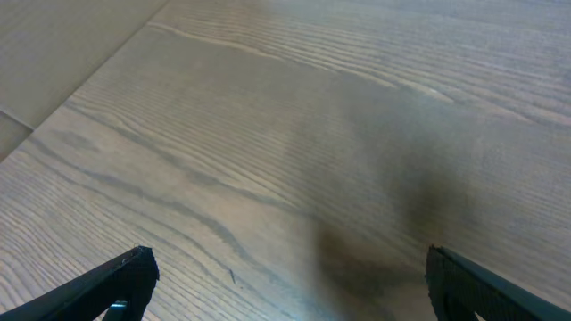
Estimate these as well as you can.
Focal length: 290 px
Q1. So how far away from us is the point at x=275, y=244 in this picture? (in cm) Digits only.
A1. 27.4

Q2. Figure out whether the point at x=110, y=270 or the point at x=509, y=94 is nearer the camera.
A2. point at x=110, y=270

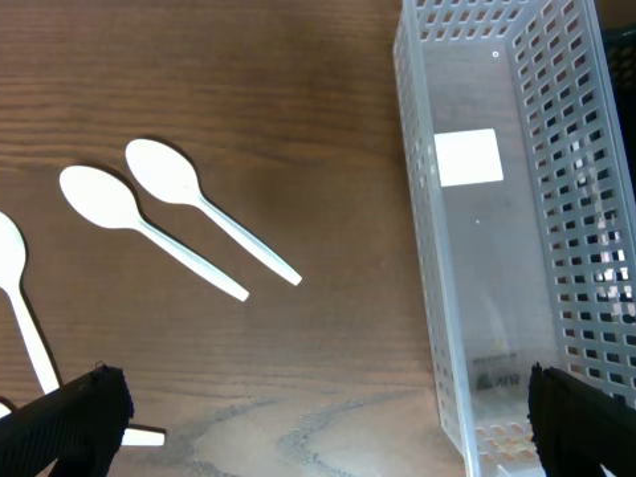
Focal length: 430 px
Q3. So how far away from us is the point at x=257, y=138 in this picture? (in cm) Digits only.
A3. 35.2

